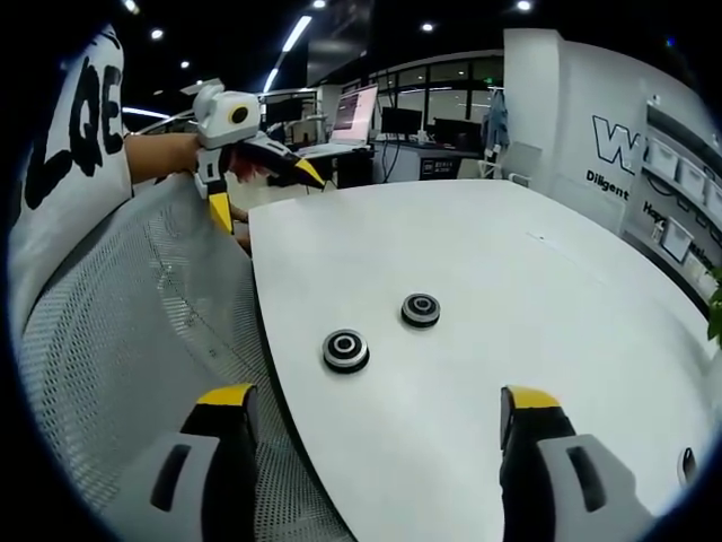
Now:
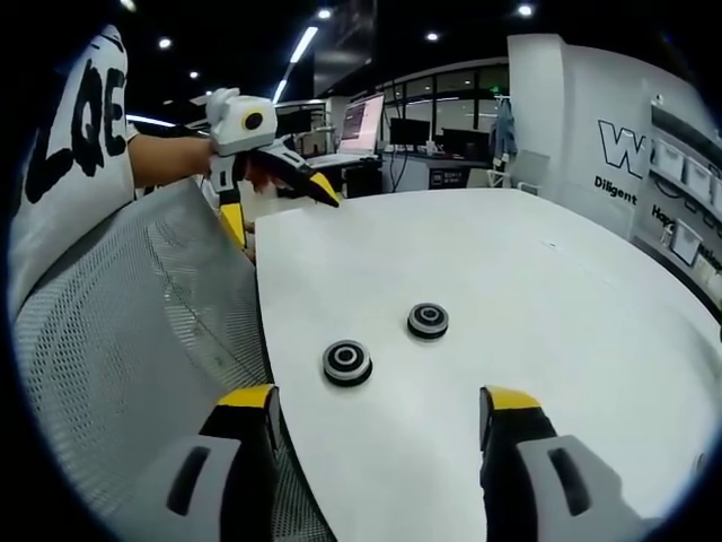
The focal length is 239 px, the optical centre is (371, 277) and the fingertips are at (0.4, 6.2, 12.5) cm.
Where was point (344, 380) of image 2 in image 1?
[343, 367]
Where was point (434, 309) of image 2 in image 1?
[427, 300]
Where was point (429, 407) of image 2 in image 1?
[423, 393]
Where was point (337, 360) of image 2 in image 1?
[337, 348]
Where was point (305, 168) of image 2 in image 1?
[289, 156]
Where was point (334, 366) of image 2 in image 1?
[333, 354]
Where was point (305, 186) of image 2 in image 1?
[290, 173]
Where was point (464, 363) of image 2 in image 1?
[457, 353]
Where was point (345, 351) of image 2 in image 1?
[344, 340]
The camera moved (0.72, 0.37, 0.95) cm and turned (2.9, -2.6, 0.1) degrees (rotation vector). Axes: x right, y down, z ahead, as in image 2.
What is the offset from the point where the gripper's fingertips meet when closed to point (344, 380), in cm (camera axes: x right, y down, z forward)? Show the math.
Same point in image 1: (343, 367)
Lens distortion: small
Corrected for the turn = (343, 367) rotated by (-2.9, 2.6, -0.1) degrees = (354, 381)
Shift in x = 354 - 344 = 10 px
Pixels from centre = 354 - 371 = -17 px
Depth = (focal length * move right - pixels from centre * move ahead) / shift = (239 * 0.72 - (-17) * 0.95) / 10 = (172.08 - (-16.15)) / 10 = 188.23 / 10 = 18.8 cm
Right of the camera: about -2.3 cm
Down from the camera: about 8.6 cm
From the fingertips = (right, down, depth) - fingertips = (-2.3, 8.6, 18.8) - (0.4, 6.2, 12.5) = (-2.7, 2.4, 6.3) cm
Between the fingers? no
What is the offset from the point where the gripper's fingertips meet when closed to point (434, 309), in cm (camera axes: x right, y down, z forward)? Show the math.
Same point in image 1: (427, 300)
Lens distortion: small
Corrected for the turn = (427, 300) rotated by (-2.9, 2.6, -0.1) degrees = (439, 313)
Shift in x = 439 - 434 = 5 px, too small to triangulate
Depth: about 25.0 cm
Right of the camera: about 6.8 cm
Down from the camera: about 3.5 cm
From the fingertips = (right, down, depth) - fingertips = (6.8, 3.5, 25.0) - (0.4, 6.2, 12.5) = (6.4, -2.7, 12.5) cm
Between the fingers? no
